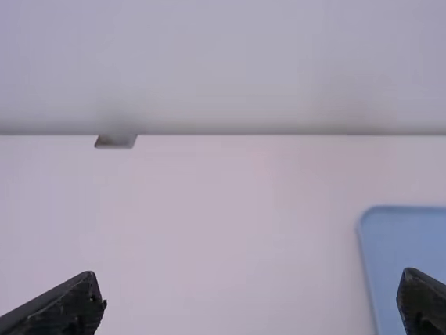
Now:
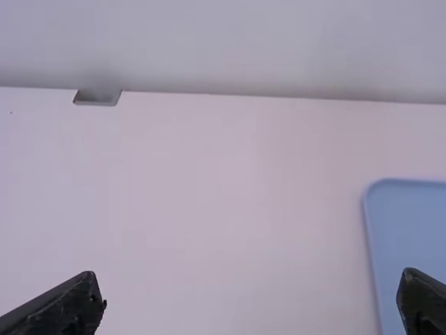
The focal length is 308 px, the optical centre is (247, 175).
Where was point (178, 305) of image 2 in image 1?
[193, 328]
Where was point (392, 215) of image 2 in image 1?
[385, 238]
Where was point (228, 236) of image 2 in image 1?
[236, 263]
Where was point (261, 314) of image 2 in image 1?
[269, 333]
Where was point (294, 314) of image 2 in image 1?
[299, 332]
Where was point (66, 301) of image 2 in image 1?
on the gripper
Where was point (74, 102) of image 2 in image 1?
[95, 146]
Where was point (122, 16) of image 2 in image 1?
[138, 72]
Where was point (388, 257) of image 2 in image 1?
[383, 277]
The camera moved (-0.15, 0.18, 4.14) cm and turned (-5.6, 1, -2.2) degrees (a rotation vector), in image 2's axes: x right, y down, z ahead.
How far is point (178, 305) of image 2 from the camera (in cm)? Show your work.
Match in image 1: (193, 328)
Lens distortion: small
With the camera's turn undone = (193, 328) rotated by (5.6, -1, 2.2) degrees = (185, 290)
Disparity in y = 290 − 305 = -15 px
Pixels from centre = 290 − 175 = 115 px
Depth = (focal length × move down − pixels from centre × move ahead) / disparity = (308 × 0.18 − 115 × 4.14) / (-15) = (55.44 − 476.1) / (-15) = -420.66 / (-15) = 28.0 cm
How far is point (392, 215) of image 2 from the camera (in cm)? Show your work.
Match in image 1: (385, 238)
Lens distortion: small
With the camera's turn undone = (385, 238) rotated by (5.6, -1, 2.2) degrees = (375, 212)
Disparity in x = 375 − 392 = -17 px
Pixels from centre = 375 − 247 = 128 px
Depth = (focal length × move right − pixels from centre × move ahead) / disparity = (308 × (-0.15) − 128 × 4.14) / (-17) = (-46.2 − 529.92) / (-17) = -576.12 / (-17) = 33.9 cm
